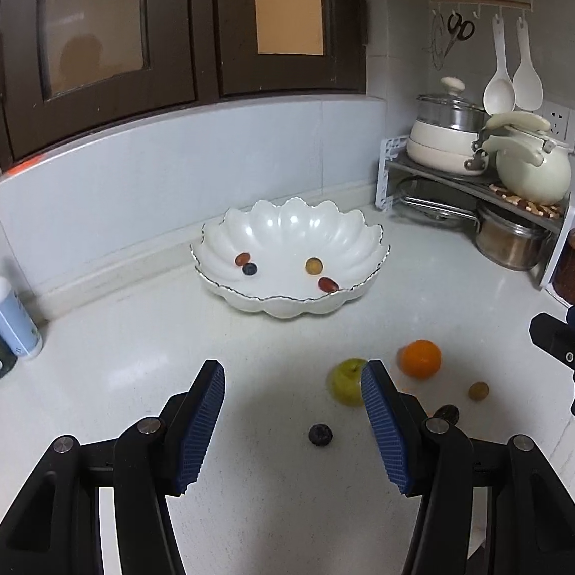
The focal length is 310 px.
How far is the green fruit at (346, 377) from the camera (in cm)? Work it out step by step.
Physical size ≈ 4.5 cm
Edges: (344, 405), (348, 359)
Size in the image = √((348 − 344)² + (405 − 359)²) = 46 px
Distance = focal length × physical size / size in the image = 310 × 4.5 / 46 = 30.3 cm
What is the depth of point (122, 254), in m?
0.455
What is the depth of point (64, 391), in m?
0.302
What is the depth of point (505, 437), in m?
0.243
